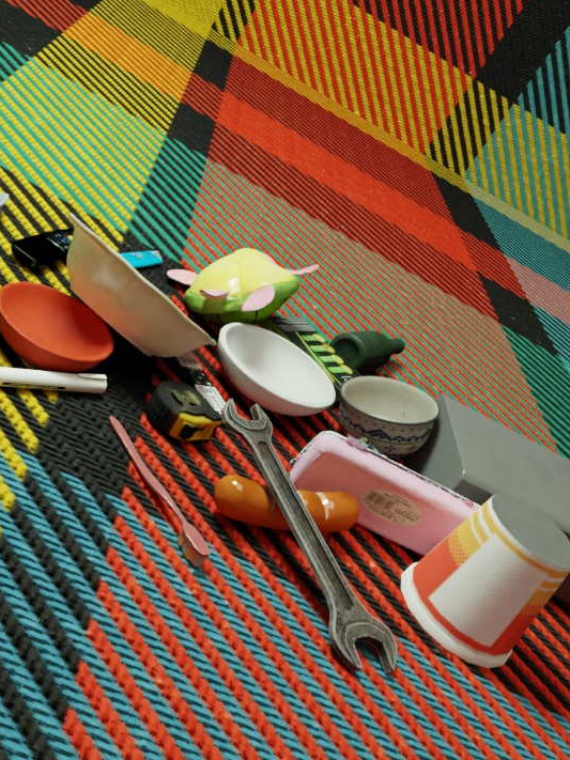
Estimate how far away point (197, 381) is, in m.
1.045
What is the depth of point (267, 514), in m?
0.890
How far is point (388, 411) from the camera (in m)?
1.103
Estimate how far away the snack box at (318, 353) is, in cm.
124.1
